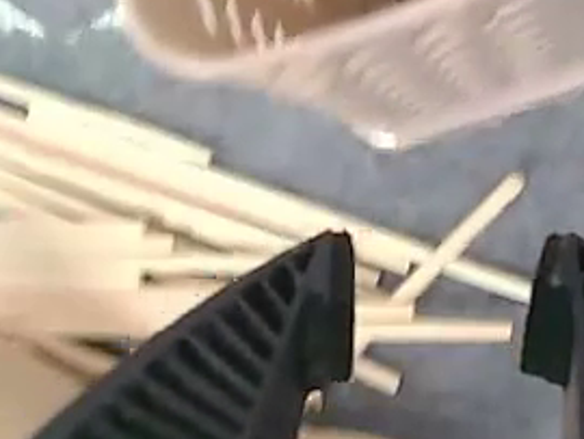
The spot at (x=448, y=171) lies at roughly 0.314 m from the camera.
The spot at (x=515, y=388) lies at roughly 0.305 m from the camera.
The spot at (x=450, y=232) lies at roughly 0.313 m from the camera.
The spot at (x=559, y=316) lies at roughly 0.117 m from the camera.
